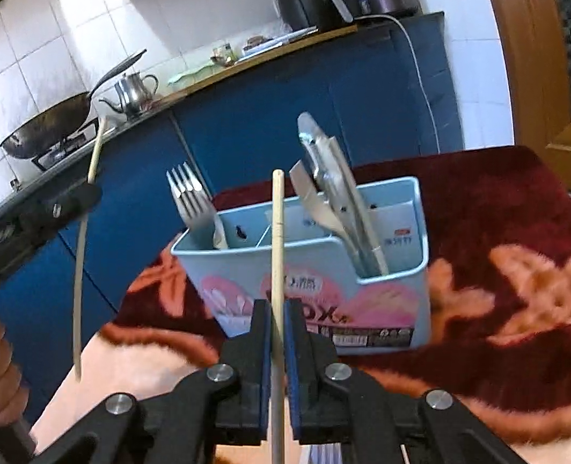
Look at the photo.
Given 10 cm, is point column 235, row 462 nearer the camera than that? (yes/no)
no
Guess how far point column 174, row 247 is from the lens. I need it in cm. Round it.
The camera sees point column 174, row 247 at a depth of 26 cm.
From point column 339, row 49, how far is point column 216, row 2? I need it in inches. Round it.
The distance separating point column 339, row 49 and point column 216, row 2 is roughly 24 in.
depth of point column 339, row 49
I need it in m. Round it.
The camera is separated from point column 339, row 49 by 0.90 m.
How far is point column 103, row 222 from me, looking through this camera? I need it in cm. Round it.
The camera is separated from point column 103, row 222 by 69 cm.
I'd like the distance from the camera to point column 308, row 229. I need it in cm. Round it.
Point column 308, row 229 is at a depth of 26 cm.
